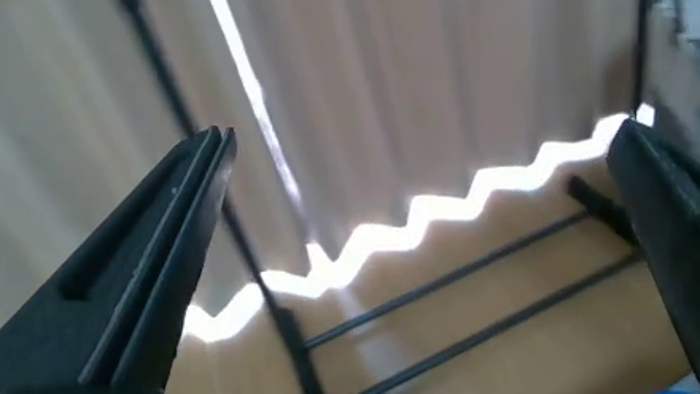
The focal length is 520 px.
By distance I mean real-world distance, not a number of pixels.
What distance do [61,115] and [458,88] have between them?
2.484 ft

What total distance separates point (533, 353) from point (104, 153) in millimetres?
860

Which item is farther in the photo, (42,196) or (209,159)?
(42,196)

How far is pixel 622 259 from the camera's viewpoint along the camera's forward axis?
103.5cm

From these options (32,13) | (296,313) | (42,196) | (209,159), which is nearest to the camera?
(209,159)

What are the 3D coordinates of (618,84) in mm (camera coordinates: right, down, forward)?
(668, -279, 1232)

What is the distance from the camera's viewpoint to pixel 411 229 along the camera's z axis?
123.8cm

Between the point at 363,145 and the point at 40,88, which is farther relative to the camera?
the point at 363,145

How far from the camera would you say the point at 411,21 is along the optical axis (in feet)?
3.241

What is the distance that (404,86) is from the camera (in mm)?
1062

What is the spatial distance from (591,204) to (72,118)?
1.059 meters

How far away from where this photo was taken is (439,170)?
3.931 feet

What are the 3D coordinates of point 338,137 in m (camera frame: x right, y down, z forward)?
(-0.024, -0.125, 1.073)

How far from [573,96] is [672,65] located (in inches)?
15.55

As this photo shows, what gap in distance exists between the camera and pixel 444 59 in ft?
3.454

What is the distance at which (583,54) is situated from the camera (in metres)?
1.157

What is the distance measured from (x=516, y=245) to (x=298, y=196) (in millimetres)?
491

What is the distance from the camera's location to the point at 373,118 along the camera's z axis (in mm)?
1072

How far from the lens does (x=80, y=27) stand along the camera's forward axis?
81.3cm

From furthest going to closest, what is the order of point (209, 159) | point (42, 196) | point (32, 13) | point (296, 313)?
point (296, 313) → point (42, 196) → point (32, 13) → point (209, 159)

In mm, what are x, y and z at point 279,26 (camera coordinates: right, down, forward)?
(-127, -308, 919)

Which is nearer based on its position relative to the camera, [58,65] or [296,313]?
[58,65]

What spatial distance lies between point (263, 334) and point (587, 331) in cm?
64.7
